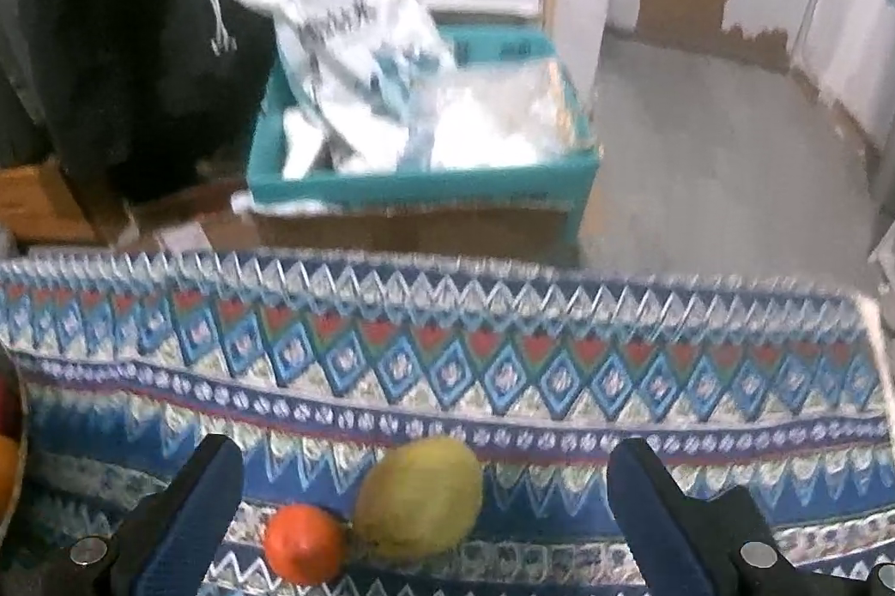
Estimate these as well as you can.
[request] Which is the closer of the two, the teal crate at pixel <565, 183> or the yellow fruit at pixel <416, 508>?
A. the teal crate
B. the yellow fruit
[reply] B
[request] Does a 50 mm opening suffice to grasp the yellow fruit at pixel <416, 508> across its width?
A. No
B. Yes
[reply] A
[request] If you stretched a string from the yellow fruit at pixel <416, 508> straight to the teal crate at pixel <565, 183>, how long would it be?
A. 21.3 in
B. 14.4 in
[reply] B
